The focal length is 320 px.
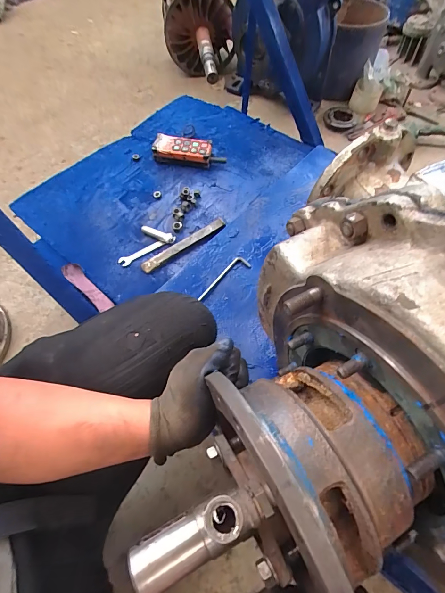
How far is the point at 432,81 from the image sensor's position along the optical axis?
154.7 centimetres

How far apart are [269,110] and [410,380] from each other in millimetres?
1540

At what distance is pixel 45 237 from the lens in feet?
2.57

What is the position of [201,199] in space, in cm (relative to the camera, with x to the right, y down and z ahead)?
(-5.3, -25.2, 84.2)

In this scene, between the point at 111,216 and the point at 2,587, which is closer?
the point at 2,587

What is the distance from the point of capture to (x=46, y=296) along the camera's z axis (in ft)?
3.14

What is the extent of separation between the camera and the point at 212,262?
2.372ft

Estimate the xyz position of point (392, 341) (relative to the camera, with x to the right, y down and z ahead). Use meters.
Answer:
(0.132, 0.035, 0.251)

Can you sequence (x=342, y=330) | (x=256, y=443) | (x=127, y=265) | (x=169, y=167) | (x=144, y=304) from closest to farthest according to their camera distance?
(x=256, y=443) < (x=342, y=330) < (x=144, y=304) < (x=127, y=265) < (x=169, y=167)

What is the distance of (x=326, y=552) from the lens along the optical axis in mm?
203

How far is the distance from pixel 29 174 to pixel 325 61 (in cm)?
127.0

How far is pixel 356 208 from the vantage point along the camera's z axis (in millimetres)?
326

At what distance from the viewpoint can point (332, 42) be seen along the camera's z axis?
1.34m

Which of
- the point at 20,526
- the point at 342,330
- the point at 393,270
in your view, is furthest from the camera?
the point at 20,526

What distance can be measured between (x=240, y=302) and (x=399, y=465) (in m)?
0.46

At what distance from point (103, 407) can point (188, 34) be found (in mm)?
1627

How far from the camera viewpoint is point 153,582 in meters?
0.28

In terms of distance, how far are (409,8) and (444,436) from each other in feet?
7.70

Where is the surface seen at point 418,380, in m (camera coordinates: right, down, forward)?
(0.146, 0.062, 0.241)

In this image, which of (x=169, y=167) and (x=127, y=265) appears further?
(x=169, y=167)

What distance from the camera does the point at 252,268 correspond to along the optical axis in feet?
2.39
